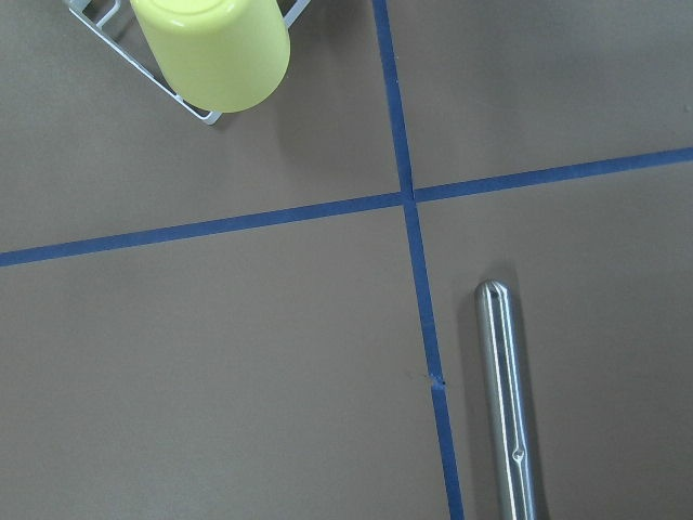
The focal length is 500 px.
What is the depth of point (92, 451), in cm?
37.4
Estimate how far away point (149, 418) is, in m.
0.373
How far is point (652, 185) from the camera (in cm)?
36.0
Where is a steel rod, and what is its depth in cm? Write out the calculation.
Pixel: (507, 412)
Edge pixels: (488, 403), (524, 398)
Size in the image = sqrt((524 - 488)^2 + (403 - 398)^2) = 36 px
Physical size: about 2.5 cm
Depth = focal length * physical size / size in the image = 500 * 2.5 / 36 = 34.7 cm
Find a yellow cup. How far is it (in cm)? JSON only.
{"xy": [216, 49], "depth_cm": 24.6}
